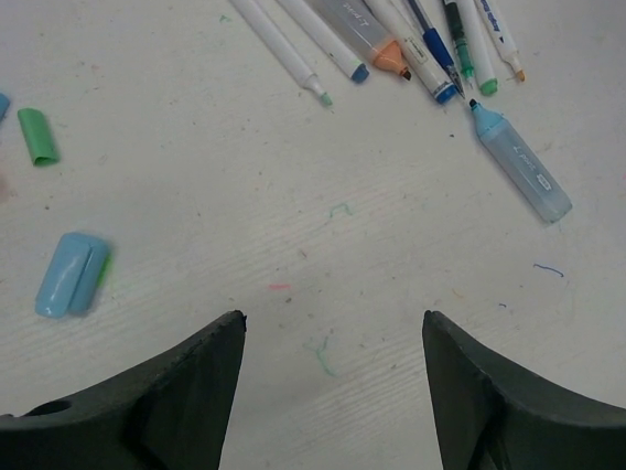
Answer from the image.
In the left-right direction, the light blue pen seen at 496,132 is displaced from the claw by 103 mm right.
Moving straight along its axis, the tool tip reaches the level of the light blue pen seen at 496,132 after 171 mm.
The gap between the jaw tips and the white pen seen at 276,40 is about 207 mm.
